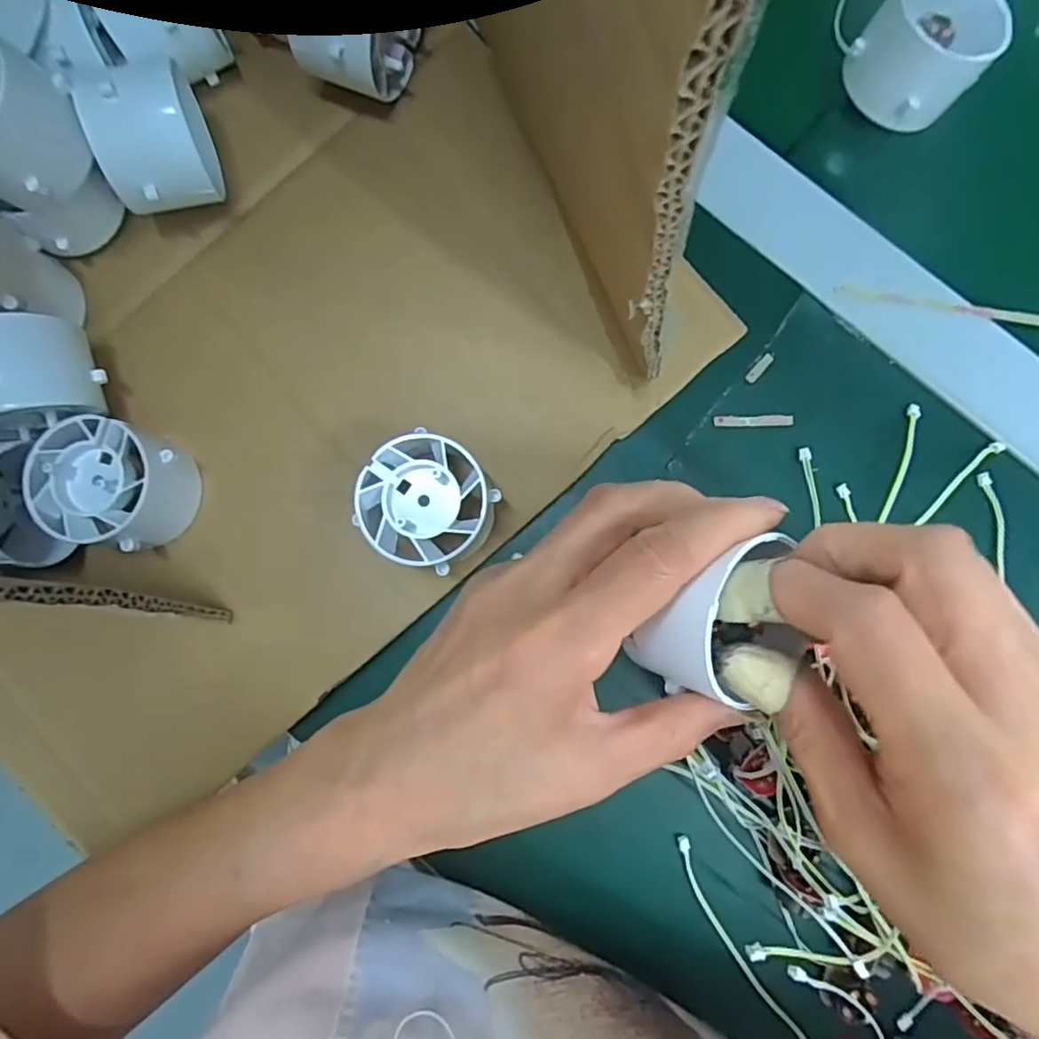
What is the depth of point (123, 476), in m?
0.229
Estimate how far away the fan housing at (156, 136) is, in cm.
24.7
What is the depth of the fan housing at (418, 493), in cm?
24.5
